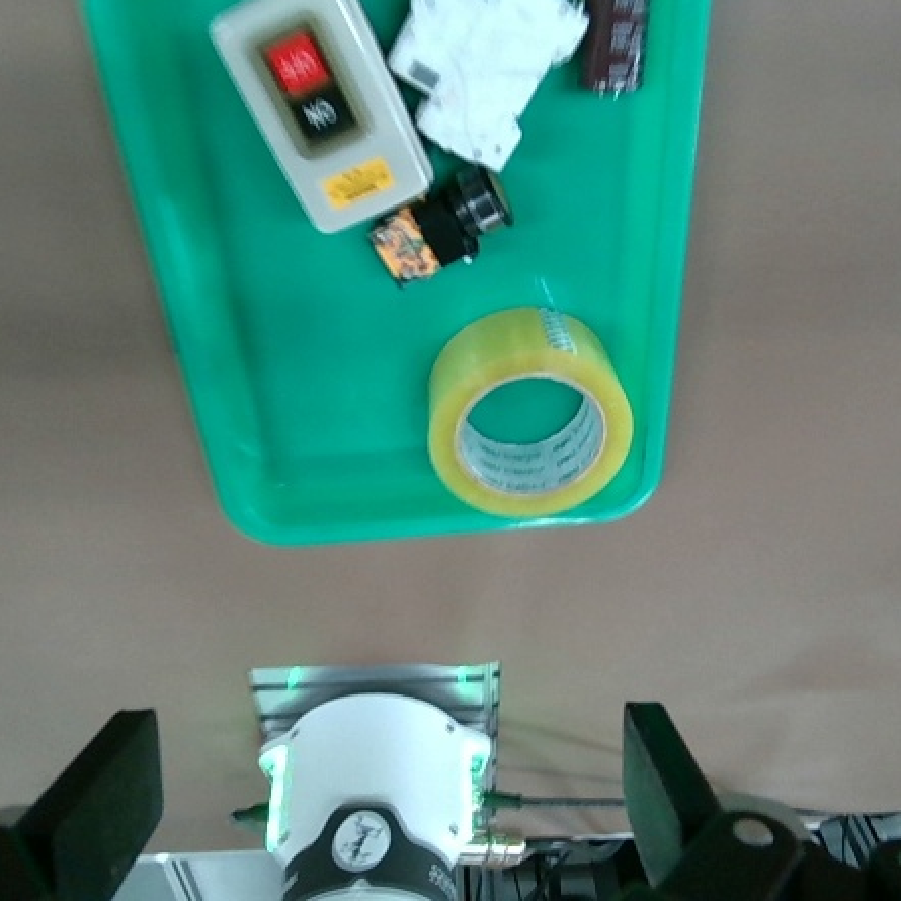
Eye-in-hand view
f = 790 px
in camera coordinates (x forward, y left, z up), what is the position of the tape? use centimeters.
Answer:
(45.3, -5.8, -3.1)
